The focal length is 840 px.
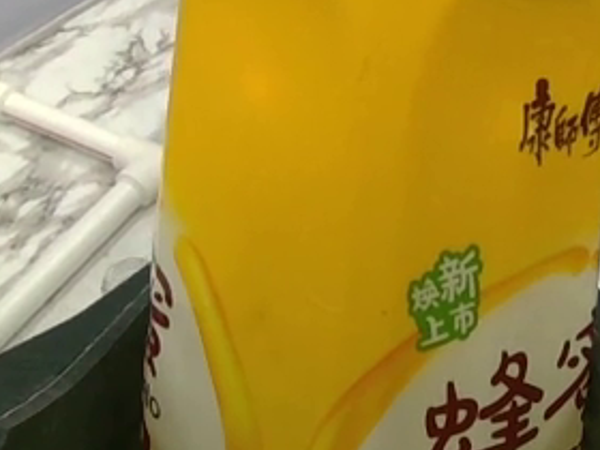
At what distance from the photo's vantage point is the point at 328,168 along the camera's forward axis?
0.080m

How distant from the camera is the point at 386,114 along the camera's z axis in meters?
0.077

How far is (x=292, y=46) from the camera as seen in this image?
0.079m

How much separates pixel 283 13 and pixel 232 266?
0.086ft

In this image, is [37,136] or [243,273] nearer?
[243,273]

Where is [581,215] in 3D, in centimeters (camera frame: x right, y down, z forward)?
(2.9, -0.1, 8.5)

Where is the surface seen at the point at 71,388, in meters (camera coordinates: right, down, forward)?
(-0.023, 0.017, 0.092)

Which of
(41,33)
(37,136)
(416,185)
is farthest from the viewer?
(41,33)

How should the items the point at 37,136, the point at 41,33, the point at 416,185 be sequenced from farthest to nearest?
1. the point at 41,33
2. the point at 37,136
3. the point at 416,185

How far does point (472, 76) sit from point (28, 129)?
0.727m

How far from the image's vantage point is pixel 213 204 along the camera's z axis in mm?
88

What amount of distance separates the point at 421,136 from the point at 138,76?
30.07 inches

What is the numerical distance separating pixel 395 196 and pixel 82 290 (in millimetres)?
596

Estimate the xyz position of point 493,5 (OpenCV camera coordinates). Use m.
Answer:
(0.018, -0.020, 0.074)

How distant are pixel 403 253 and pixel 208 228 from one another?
0.070ft

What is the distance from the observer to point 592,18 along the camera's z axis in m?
0.078

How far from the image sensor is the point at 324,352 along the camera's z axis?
8.4 centimetres

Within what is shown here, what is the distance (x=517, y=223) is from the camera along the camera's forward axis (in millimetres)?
81

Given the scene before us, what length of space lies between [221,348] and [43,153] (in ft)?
2.264

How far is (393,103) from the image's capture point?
0.250 feet

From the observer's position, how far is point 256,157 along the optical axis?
0.083m

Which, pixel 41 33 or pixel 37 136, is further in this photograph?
pixel 41 33
